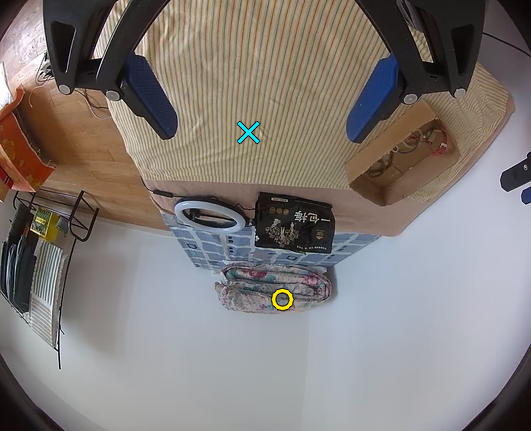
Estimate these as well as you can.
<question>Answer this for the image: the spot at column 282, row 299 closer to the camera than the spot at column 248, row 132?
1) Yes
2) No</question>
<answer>2</answer>
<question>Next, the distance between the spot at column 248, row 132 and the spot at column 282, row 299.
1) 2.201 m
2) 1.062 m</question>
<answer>2</answer>
